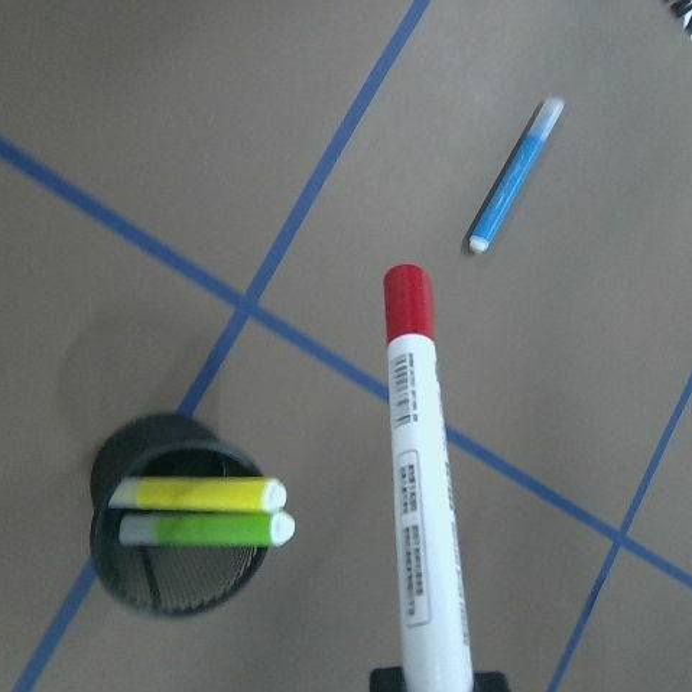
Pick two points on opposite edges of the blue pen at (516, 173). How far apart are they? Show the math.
Physical size ~ 13.3 cm
Opposite edges: (474, 252), (556, 98)
Apparent size = sqrt((556 - 474)**2 + (252 - 98)**2) = 174 px
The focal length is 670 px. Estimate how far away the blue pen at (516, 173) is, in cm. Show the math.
Depth = focal length * physical size / apparent size = 670 * 13.3 / 174 = 51.2 cm
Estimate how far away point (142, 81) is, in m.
0.39
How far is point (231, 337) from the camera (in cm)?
43.6
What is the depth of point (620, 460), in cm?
59.9
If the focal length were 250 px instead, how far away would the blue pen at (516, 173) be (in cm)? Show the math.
Depth = focal length * physical size / apparent size = 250 * 13.3 / 174 = 19.1 cm
